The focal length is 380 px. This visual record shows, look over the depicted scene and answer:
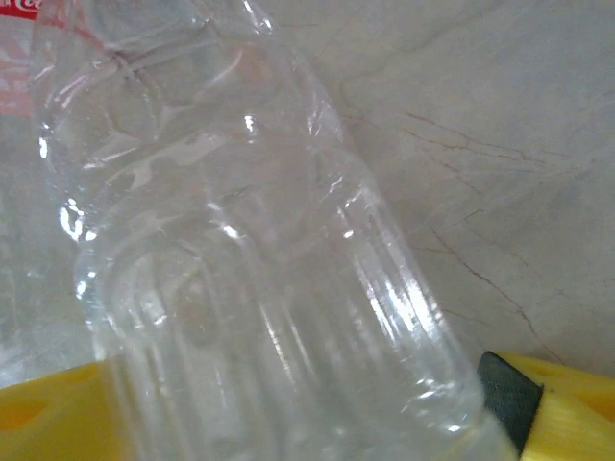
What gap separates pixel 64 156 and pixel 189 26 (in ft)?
0.232

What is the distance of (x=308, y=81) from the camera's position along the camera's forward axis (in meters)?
0.110

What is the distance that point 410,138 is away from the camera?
9.8cm

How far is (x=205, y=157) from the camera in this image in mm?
115

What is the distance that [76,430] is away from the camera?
2.71 inches

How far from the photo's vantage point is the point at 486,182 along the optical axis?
0.090m

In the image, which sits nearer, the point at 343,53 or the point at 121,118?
the point at 343,53

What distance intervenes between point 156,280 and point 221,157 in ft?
0.148

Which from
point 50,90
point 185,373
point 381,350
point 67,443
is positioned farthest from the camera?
point 50,90

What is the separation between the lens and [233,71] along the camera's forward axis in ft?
0.376

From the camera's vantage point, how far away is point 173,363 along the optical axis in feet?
0.384

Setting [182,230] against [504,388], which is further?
[182,230]

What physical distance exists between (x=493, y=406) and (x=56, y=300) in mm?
179

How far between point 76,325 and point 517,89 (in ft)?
0.606

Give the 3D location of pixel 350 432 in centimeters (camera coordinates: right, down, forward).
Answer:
(1.2, 5.2, 9.8)

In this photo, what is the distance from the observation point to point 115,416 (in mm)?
82

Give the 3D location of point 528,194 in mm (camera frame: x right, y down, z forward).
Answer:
(52, -9, 87)
